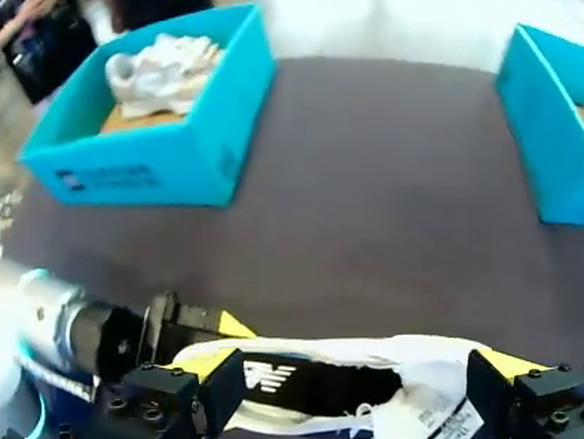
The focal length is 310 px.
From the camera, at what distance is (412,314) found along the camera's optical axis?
0.29 meters

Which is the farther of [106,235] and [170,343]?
[106,235]

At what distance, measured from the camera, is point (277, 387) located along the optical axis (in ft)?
0.82

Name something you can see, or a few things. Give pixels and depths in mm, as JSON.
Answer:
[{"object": "shoe", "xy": [338, 386], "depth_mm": 236}]

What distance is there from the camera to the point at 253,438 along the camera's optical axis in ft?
0.86

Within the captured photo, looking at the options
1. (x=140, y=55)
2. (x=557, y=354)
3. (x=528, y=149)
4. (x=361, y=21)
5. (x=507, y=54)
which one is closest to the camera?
(x=557, y=354)

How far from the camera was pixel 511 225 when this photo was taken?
1.046ft

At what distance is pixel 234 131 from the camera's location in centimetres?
38.7

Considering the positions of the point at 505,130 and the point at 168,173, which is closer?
the point at 168,173

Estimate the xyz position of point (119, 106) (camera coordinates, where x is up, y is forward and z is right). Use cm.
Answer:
(24.2, 57.4, -38.4)

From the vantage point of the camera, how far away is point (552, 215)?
0.29 m

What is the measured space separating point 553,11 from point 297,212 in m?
0.68

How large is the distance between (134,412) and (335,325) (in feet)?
0.86

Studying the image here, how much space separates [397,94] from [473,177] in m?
0.19

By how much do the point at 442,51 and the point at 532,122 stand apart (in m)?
0.33

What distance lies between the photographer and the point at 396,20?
20.84 inches

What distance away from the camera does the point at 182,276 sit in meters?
0.36

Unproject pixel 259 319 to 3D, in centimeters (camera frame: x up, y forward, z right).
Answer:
(-10.5, 32.3, -3.8)
